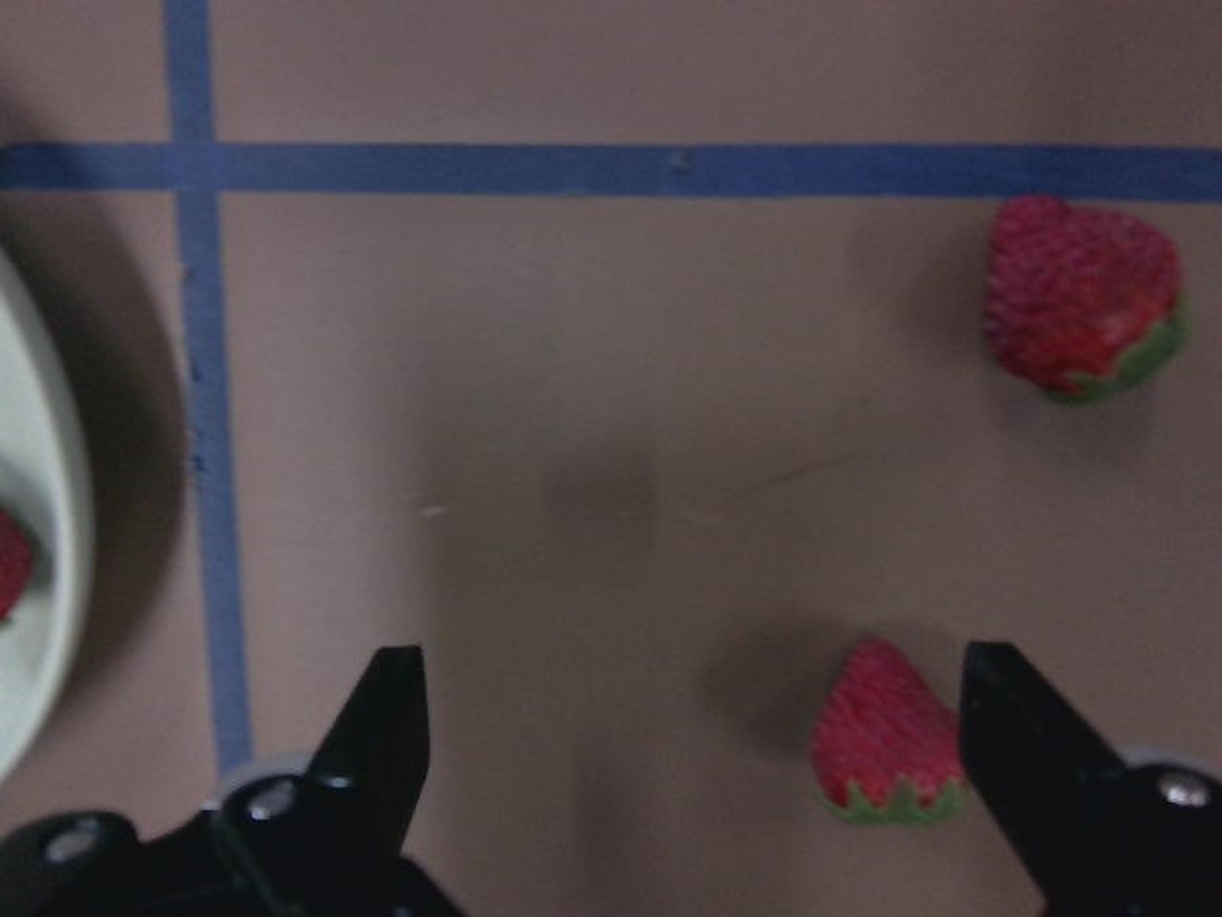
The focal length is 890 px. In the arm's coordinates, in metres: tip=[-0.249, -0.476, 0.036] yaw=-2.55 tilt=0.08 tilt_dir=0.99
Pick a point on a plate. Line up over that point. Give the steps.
Plate: pixel (48, 616)
Going straight down, the gripper lands at: (694, 592)
Gap right in the image ≈ -0.141 m
Gap up in the image ≈ -0.002 m
Image right, in the arm's axes = (cos(yaw), sin(yaw)) = (cos(-2.55), sin(-2.55)) = (-0.830, -0.558)
Image up, in the arm's axes = (-sin(yaw), cos(yaw)) = (0.558, -0.830)
Move = gap right · image right + gap up · image up = -0.141 · (-0.830, -0.558) + (-0.002) · (0.558, -0.830) = (0.116, 0.080) m
Goal = tip + move = (-0.249, -0.476) + (0.116, 0.080) = (-0.133, -0.396) m
Length of the move = √(0.116² + 0.080²) = 0.141 m
Lined up to begin with (within 0.02 m)? 0.141 ≥ 0.02, so no
